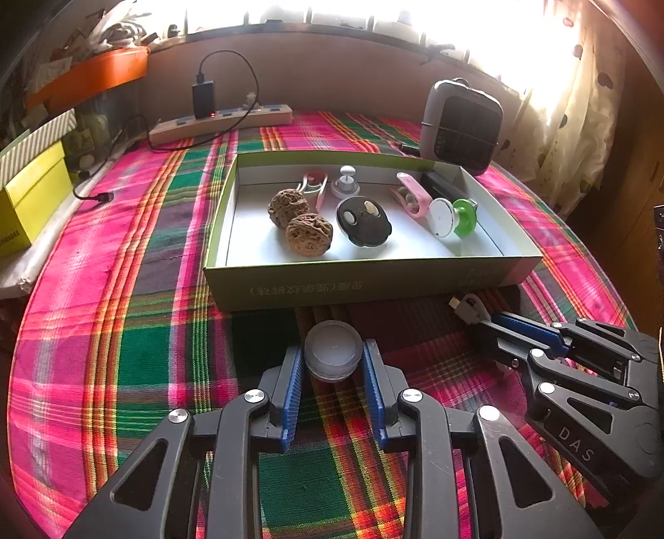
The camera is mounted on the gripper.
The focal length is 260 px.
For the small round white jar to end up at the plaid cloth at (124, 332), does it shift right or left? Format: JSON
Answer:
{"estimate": "left"}
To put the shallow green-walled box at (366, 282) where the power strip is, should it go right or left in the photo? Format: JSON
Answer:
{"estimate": "left"}
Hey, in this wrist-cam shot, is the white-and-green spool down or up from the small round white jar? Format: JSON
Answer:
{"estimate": "up"}
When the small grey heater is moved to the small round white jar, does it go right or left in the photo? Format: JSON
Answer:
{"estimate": "left"}
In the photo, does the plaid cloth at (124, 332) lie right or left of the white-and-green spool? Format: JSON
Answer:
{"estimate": "left"}
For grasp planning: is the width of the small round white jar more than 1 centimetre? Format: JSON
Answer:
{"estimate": true}
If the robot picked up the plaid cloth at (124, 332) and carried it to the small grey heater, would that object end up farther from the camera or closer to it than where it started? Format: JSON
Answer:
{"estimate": "farther"}
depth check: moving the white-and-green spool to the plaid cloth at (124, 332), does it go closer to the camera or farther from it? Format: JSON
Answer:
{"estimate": "closer"}
